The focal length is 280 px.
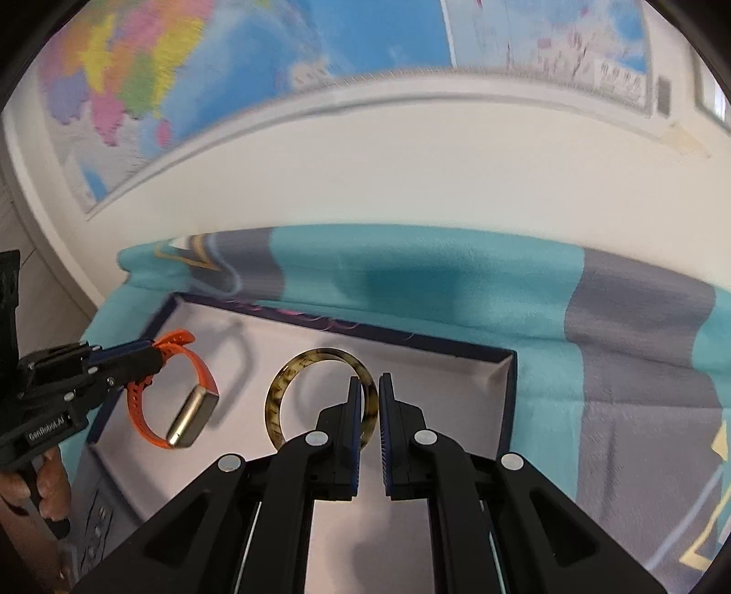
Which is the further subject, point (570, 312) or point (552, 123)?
point (570, 312)

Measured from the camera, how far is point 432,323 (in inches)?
8.90

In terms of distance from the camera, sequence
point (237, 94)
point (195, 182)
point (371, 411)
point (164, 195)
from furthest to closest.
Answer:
point (164, 195) → point (195, 182) → point (237, 94) → point (371, 411)

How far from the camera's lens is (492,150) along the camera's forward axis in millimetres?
138

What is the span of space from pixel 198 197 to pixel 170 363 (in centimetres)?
17.7

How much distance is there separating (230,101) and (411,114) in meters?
0.14

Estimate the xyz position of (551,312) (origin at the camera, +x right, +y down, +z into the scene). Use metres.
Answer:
(0.138, -0.002, 0.179)

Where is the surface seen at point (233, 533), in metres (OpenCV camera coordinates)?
(-0.034, 0.055, 0.048)

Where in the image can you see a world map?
(274,60)

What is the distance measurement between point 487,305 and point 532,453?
0.11 meters

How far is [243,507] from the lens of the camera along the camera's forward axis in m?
0.06

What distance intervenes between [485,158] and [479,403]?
0.15 meters

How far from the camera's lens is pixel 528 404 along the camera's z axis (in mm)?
138

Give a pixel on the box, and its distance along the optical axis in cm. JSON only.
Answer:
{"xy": [457, 411], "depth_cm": 14.7}

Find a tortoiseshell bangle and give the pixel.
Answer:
(279, 398)

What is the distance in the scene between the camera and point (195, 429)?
0.434 ft

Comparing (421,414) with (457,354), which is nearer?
(421,414)

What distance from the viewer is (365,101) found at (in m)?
0.14

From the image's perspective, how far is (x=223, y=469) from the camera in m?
0.06

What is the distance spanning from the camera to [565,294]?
6.57 inches
